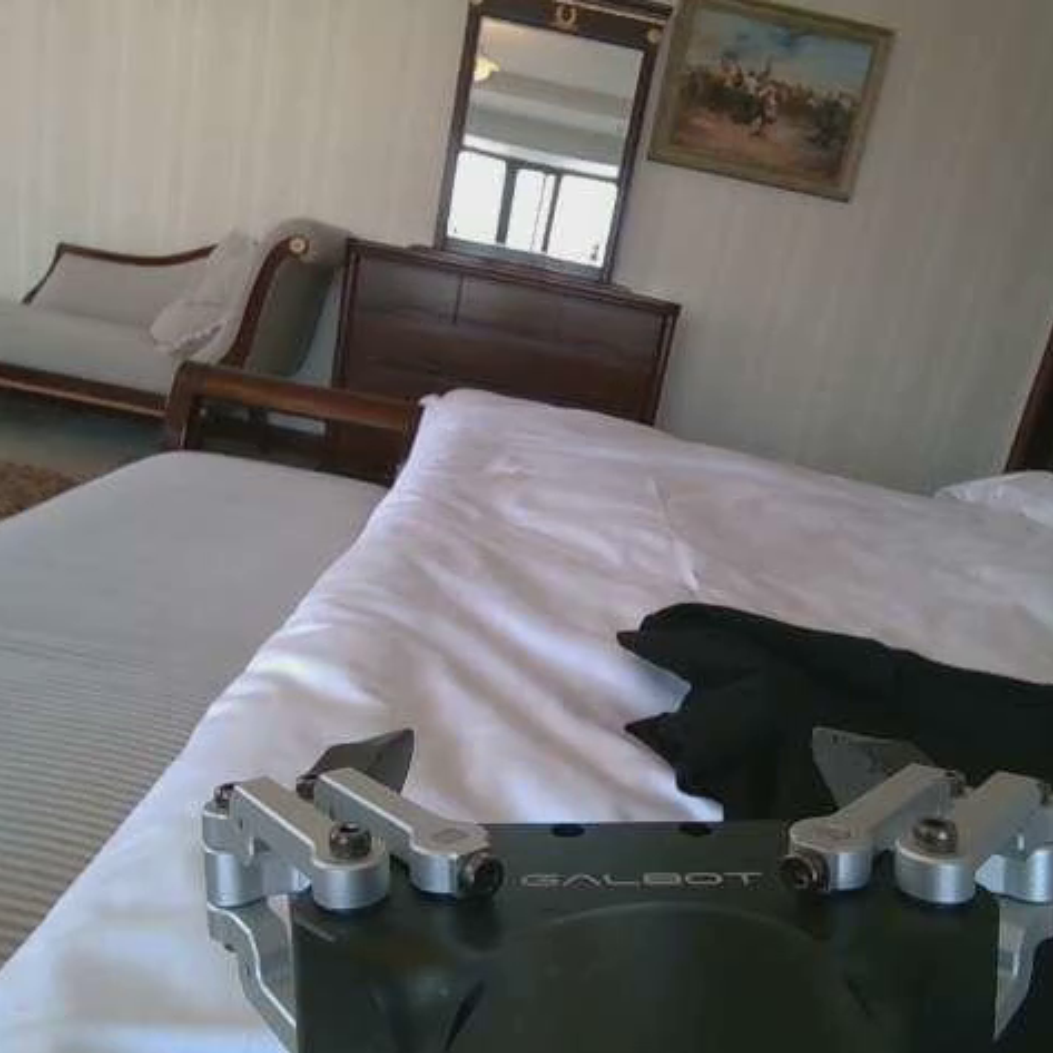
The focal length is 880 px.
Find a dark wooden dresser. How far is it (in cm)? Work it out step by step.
Pixel: (437, 321)
Endpoints: (341, 311), (664, 362)
Size in pixels = √((664 − 341)² + (362 − 311)²) = 327 px
Real size ≈ 112.7 cm
Distance from the camera = focal length × real size / size in pixels = 880 × 112.7 / 327 = 303.3 cm
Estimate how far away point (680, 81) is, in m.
3.24
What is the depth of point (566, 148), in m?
3.27
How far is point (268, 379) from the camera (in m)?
1.63
